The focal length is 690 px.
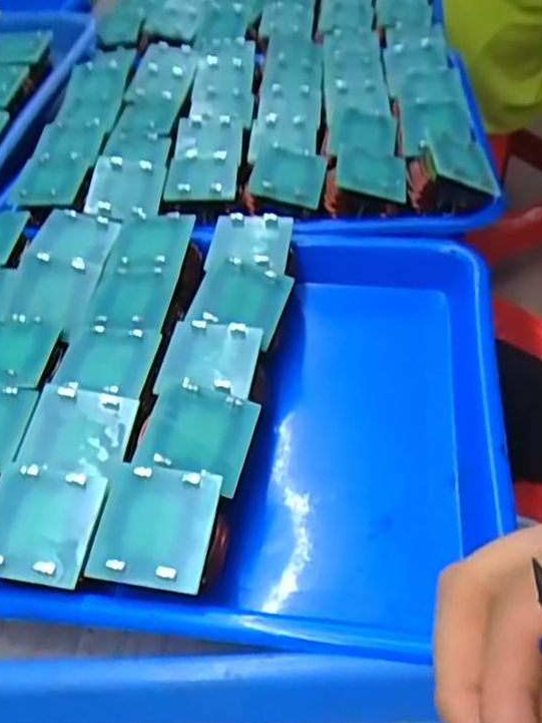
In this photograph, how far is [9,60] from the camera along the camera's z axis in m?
0.552

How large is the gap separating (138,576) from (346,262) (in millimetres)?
236

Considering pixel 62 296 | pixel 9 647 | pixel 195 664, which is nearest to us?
pixel 195 664

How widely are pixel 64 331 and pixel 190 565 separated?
0.165 m

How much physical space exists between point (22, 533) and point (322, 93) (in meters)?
0.406

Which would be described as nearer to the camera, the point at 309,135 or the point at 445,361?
the point at 445,361

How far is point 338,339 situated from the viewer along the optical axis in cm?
40.3

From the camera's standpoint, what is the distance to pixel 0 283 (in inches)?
15.39

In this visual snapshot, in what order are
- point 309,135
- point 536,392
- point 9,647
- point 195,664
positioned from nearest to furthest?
point 195,664 < point 9,647 < point 309,135 < point 536,392

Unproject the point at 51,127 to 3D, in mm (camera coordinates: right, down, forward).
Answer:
(-163, -174, 514)

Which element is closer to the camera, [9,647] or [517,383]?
[9,647]

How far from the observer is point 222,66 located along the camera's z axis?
0.579 metres

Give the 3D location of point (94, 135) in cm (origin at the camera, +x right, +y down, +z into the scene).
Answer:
(-13.1, -16.7, 51.2)

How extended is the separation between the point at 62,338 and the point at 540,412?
435 millimetres

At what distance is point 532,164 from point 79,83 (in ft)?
5.308

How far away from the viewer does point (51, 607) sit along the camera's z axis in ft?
0.896

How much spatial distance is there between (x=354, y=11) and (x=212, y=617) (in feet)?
2.033

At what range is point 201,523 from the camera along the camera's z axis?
272 mm

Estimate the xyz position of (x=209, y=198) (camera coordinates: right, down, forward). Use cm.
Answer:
(-3.9, -10.5, 44.4)

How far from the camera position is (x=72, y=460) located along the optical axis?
0.301 meters

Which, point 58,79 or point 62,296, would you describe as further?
point 58,79

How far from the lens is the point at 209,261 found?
1.255 feet

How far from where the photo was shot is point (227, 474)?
29.6 cm
